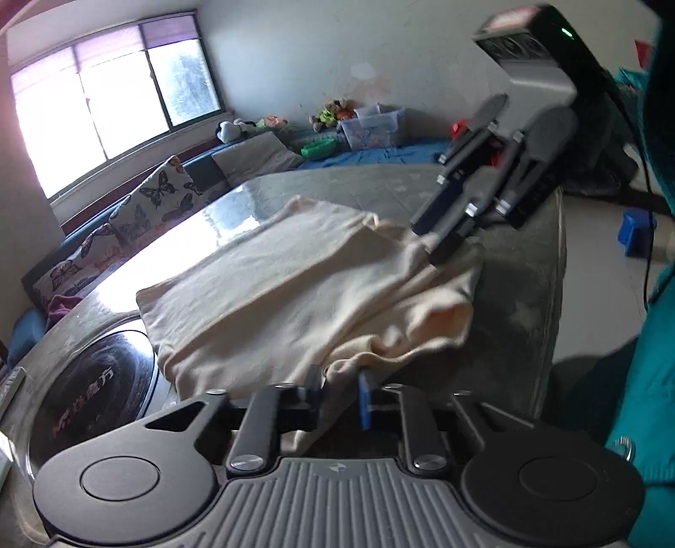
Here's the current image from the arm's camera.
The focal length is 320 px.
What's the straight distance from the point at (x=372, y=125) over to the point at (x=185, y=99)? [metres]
approx. 1.950 m
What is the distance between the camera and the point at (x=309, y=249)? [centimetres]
approx. 33.7 cm
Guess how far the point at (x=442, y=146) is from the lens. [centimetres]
approx. 170.0 cm
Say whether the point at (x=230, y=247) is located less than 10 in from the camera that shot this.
no
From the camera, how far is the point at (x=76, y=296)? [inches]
approx. 43.6 in
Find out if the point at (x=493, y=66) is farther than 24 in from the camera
yes
